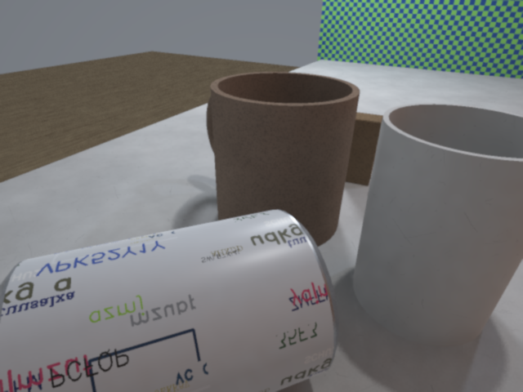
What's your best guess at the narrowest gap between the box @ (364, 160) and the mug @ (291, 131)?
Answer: 4.1 centimeters
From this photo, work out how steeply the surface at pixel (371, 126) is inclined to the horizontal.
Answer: 90°
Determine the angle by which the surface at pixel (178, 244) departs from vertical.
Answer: 87°
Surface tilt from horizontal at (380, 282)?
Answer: 89°
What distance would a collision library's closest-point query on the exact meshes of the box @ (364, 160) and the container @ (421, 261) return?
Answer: 9.7 centimeters
